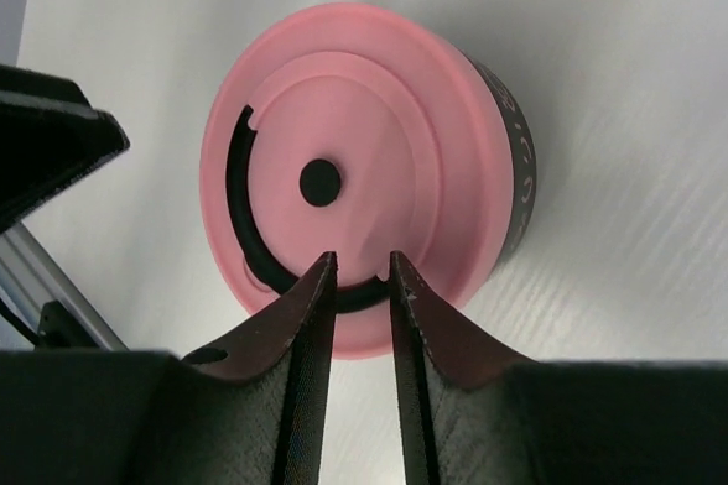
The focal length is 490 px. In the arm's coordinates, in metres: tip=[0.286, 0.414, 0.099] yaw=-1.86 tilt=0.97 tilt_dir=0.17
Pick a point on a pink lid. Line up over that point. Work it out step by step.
Pink lid: at (377, 154)
Where the gripper would land: (373, 254)
Offset right in the image ~ 0.001 m
Offset up in the image ~ 0.033 m
Image right, in the arm's axes = (cos(yaw), sin(yaw)) = (cos(-1.86), sin(-1.86)) = (-0.285, -0.958)
Image up, in the arm's axes = (-sin(yaw), cos(yaw)) = (0.958, -0.285)
Move = offset right * image right + offset up * image up = 0.001 * (-0.285, -0.958) + 0.033 * (0.958, -0.285) = (0.031, -0.010) m
New position = tip + move = (0.286, 0.414) + (0.031, -0.010) = (0.317, 0.404) m
Distance to move = sqrt(0.031**2 + (-0.010)**2) = 0.033 m
Lined up already (within 0.02 m)? 0.033 >= 0.02, so no
